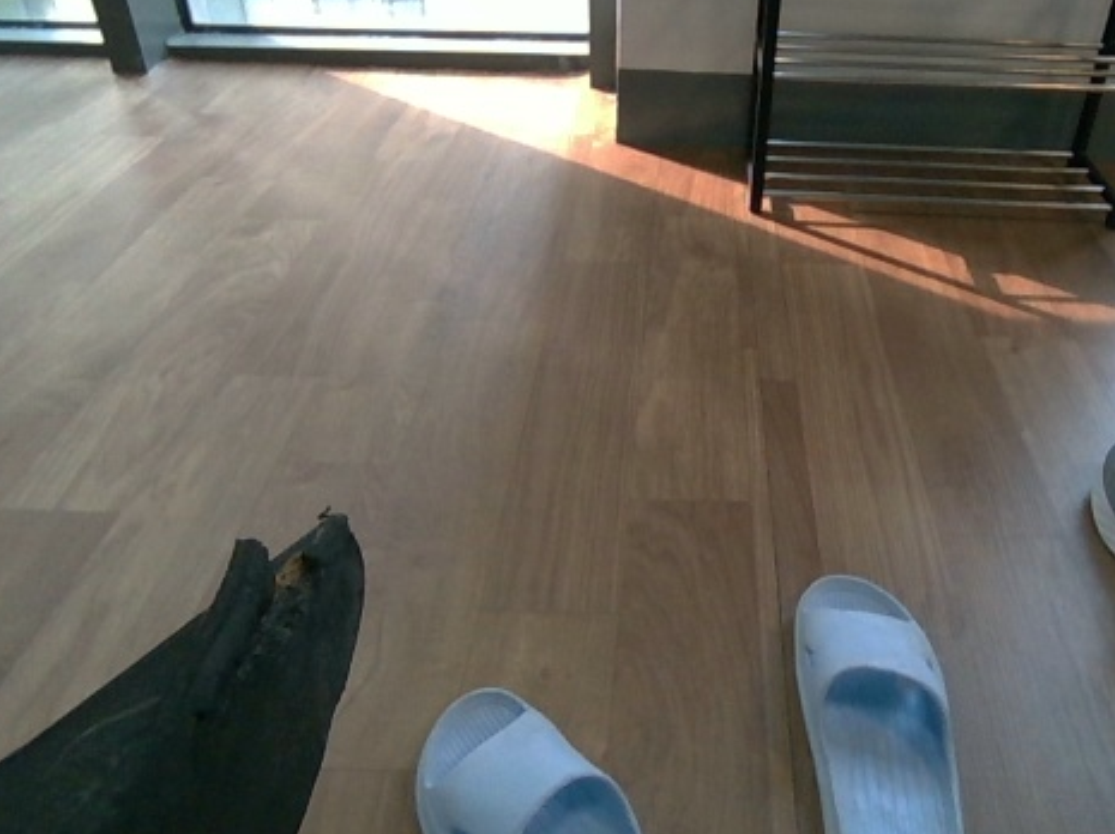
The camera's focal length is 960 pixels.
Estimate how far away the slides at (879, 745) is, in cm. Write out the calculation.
True size ≈ 9.2 cm
Endpoints: (814, 757), (954, 732)
Size in the image = √((954 − 814)² + (757 − 732)²) = 142 px
Depth = focal length × true size / size in the image = 960 × 9.2 / 142 = 62.2 cm
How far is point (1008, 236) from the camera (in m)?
1.235
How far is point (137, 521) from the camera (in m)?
0.793
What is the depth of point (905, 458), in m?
0.869
